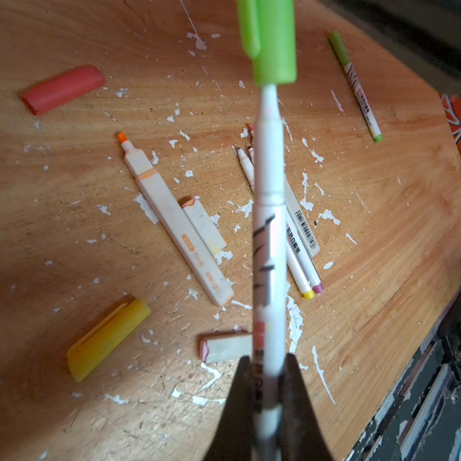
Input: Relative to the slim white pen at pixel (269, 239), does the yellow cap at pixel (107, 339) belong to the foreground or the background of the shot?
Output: the background
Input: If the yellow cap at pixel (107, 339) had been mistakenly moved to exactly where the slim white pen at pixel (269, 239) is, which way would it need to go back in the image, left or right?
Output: left
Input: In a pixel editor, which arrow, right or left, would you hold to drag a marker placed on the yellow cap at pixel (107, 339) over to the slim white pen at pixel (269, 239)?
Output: right
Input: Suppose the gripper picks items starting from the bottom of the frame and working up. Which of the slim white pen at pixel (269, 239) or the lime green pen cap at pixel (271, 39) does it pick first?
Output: the slim white pen
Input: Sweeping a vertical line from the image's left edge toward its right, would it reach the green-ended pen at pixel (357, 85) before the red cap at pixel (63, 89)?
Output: no
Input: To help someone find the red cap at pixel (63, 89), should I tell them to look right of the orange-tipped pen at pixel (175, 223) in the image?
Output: no
